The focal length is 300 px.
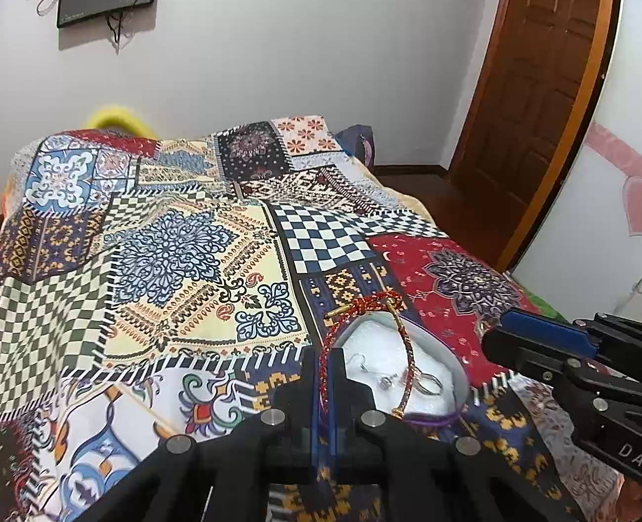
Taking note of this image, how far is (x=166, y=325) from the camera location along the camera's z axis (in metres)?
0.203

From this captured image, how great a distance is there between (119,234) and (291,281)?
24.8cm

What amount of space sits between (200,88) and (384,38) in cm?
94.9

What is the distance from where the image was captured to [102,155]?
0.406 meters

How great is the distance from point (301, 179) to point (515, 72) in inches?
68.11

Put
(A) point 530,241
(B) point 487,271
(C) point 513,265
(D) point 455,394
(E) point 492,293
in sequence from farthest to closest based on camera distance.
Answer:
(C) point 513,265 > (A) point 530,241 > (B) point 487,271 > (E) point 492,293 > (D) point 455,394

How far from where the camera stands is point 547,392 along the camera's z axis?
7.13 inches

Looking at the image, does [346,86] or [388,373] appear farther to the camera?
[346,86]

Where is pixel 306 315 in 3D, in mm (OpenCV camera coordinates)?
(-12, 45, 249)

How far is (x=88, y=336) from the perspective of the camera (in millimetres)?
187

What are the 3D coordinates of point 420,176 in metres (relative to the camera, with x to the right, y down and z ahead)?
(0.719, -0.626, 2.080)

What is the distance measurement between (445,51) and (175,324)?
6.575 ft

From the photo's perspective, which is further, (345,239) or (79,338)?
(345,239)

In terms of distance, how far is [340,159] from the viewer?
25.42 inches

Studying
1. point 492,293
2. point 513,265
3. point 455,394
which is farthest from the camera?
point 513,265

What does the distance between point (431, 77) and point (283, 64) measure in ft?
3.100

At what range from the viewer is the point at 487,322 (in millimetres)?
247

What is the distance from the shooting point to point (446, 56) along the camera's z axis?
1.452m

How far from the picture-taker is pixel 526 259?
107.1cm

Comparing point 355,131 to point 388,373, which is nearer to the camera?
point 388,373

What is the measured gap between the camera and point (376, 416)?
2.98 inches

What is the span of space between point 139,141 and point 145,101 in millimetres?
638

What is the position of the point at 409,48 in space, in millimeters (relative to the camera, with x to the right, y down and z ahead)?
(481, -1192, 1340)
